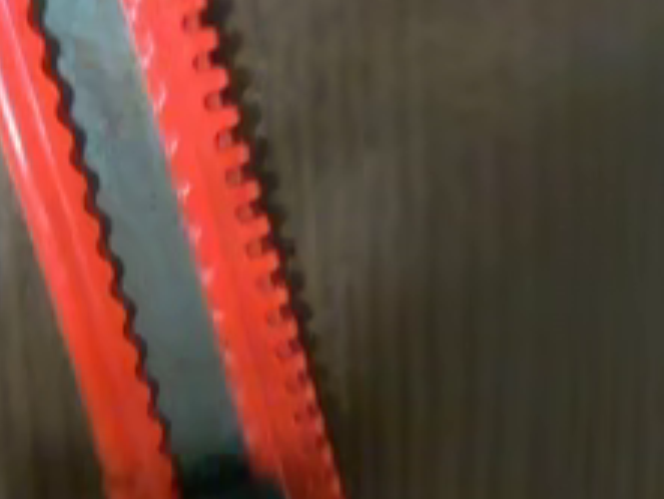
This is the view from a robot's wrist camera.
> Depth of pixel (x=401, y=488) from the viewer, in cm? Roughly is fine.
13
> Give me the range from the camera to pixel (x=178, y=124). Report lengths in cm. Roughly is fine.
10
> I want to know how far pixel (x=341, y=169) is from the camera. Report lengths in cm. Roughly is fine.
12
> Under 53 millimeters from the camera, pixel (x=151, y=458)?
nope
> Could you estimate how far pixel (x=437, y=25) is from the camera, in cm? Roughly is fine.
12
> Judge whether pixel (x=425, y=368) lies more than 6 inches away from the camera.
nope
